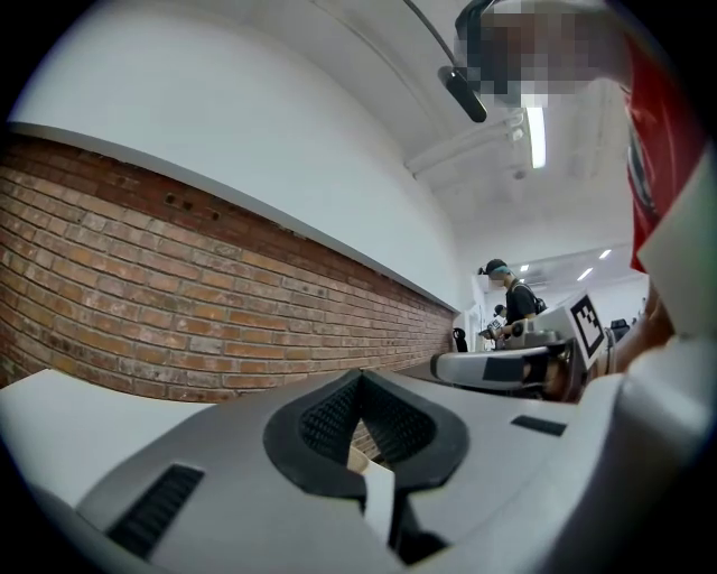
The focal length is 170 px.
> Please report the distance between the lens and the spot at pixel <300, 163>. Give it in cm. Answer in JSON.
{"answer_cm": 68.0}
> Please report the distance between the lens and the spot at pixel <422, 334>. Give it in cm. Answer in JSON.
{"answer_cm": 165.9}
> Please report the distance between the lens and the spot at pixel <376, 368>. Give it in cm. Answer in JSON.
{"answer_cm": 108.7}
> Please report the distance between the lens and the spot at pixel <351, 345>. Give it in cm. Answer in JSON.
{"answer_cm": 94.7}
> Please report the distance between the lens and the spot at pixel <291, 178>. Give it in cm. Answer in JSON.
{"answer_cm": 64.0}
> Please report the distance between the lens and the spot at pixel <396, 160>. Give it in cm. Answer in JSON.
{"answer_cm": 153.7}
